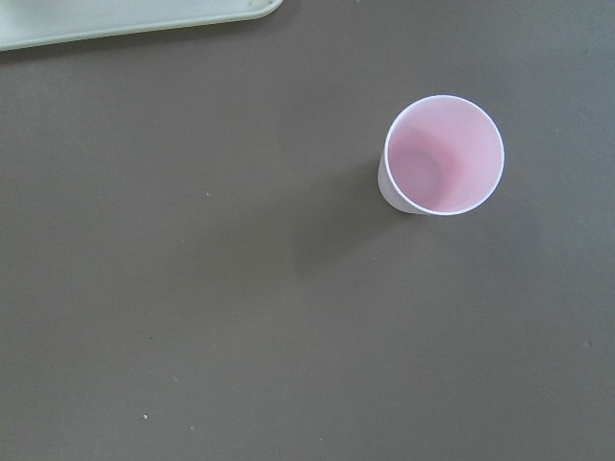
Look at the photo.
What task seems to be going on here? The robot may be about to pick up the cup, but no action is clearly under way.
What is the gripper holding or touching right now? Nothing that can be seen
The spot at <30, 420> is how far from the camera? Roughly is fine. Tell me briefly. Roughly 0.35m from the viewpoint.
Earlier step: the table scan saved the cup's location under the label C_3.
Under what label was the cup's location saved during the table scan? The cup's location was saved under the label C_3.
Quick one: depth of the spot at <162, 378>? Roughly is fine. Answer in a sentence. The depth is 0.35m.
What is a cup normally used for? Holding drinks
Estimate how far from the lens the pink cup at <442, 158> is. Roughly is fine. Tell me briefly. Depth: 0.36m.
